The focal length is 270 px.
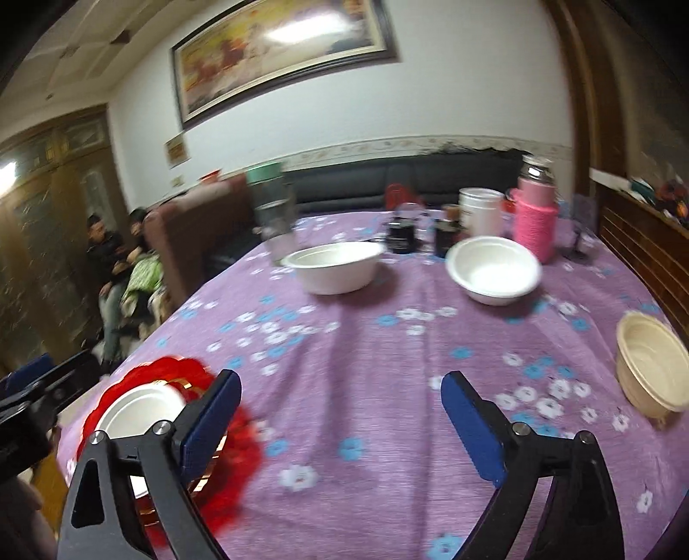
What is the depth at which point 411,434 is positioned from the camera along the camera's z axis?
0.633ft

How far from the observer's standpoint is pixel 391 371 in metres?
0.257

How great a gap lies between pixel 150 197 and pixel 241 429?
10.379 ft

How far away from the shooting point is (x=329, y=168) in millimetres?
1552

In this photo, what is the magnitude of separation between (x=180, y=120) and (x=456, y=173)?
2332 mm

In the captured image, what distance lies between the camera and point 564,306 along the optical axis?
0.269 meters

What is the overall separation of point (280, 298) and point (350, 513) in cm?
33.2

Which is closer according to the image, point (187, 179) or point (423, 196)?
point (423, 196)

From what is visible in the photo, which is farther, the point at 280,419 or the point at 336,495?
the point at 280,419

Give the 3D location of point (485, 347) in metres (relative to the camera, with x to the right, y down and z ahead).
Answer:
(0.159, 0.055, 0.255)

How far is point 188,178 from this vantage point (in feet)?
6.615

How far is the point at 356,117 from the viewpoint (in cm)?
144.3

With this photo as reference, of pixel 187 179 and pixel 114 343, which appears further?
pixel 187 179

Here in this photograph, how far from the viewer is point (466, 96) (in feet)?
3.782

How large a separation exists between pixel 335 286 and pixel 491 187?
135.6 centimetres

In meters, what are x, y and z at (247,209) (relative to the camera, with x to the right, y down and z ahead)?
(-0.639, -0.605, 1.676)

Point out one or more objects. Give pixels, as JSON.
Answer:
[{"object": "cream bowl", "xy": [650, 371]}]

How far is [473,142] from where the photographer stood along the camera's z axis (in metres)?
1.305
